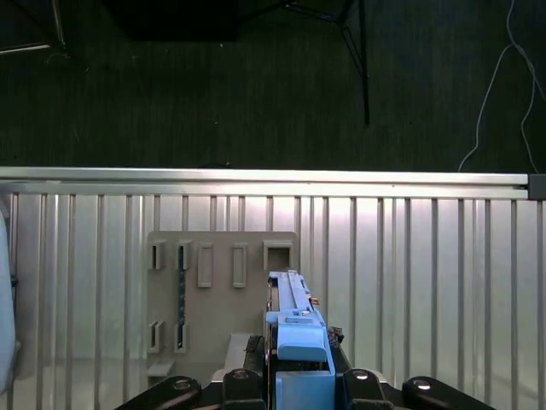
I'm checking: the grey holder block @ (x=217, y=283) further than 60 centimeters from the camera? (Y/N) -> N
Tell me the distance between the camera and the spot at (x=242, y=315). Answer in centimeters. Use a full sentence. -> The depth of the spot at (x=242, y=315) is 46.2 centimeters.
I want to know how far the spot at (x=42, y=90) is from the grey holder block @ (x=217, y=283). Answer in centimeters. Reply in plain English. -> Straight-line distance, the spot at (x=42, y=90) to the grey holder block @ (x=217, y=283): 125.7 centimeters.
